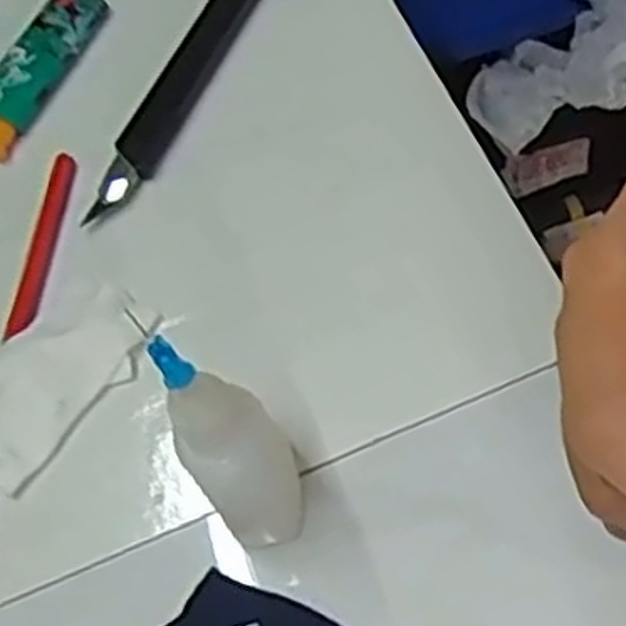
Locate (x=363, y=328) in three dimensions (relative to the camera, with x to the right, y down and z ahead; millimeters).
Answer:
(18, 5, 361)

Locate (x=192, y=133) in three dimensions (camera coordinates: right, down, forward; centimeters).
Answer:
(-4.2, -6.4, 38.6)

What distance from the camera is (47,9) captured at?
0.418 metres

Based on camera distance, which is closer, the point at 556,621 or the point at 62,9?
the point at 556,621

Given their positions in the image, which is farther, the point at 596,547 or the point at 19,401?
the point at 19,401

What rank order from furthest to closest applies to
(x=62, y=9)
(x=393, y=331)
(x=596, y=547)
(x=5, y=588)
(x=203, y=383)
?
(x=62, y=9) > (x=393, y=331) > (x=5, y=588) > (x=596, y=547) > (x=203, y=383)

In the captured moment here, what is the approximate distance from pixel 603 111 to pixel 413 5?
187 millimetres

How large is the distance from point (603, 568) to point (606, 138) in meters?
0.698

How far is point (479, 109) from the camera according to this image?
0.881 meters

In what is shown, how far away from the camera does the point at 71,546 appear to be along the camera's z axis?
31.4 cm

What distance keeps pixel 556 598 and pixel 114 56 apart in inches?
10.42

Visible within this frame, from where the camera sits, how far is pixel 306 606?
0.949 ft

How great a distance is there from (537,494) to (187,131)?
0.600 feet

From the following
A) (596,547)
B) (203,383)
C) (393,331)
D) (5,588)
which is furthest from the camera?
(393,331)

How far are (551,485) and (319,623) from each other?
2.92 inches

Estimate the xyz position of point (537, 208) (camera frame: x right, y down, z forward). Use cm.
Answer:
(21.5, -9.9, 99.0)

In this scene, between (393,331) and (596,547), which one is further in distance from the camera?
(393,331)

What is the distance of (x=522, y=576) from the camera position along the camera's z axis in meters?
0.283

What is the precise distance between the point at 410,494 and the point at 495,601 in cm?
4.0

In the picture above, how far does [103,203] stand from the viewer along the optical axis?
37.2 centimetres

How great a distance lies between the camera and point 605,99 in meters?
0.879

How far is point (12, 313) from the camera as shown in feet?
1.147

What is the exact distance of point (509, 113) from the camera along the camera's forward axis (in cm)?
87.8
